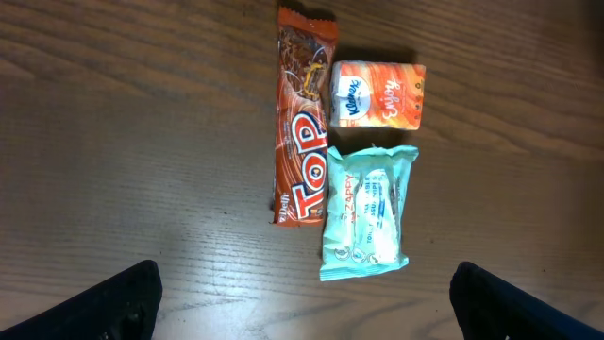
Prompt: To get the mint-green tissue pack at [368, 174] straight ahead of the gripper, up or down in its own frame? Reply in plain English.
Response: You'd move down.

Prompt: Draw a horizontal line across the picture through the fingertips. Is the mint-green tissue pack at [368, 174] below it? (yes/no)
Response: No.

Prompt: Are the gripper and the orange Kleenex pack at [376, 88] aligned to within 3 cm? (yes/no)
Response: no

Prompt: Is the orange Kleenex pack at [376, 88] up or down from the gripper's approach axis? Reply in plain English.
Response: Move the gripper up.

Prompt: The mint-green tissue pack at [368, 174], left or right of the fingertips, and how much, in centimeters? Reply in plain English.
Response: Approximately 5.4 cm right.

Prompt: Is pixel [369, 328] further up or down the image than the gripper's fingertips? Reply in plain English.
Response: Pixel [369, 328] is further down in the image.

